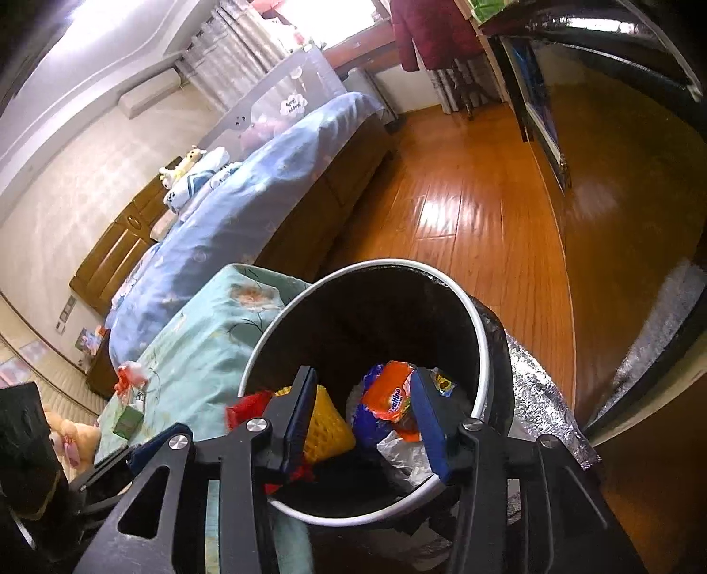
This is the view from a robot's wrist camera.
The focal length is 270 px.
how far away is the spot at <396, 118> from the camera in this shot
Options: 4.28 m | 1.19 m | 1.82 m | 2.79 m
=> 1.82 m
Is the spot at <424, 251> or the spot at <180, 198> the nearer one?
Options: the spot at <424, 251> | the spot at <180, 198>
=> the spot at <424, 251>
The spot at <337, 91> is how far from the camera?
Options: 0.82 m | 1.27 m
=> 1.27 m
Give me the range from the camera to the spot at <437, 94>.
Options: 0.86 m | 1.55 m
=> 1.55 m
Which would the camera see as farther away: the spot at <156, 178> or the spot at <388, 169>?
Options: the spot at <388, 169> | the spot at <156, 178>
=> the spot at <156, 178>
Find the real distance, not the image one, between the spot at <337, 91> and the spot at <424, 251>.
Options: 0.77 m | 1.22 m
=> 1.22 m
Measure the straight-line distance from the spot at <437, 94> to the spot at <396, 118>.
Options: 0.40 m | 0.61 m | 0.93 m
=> 0.40 m
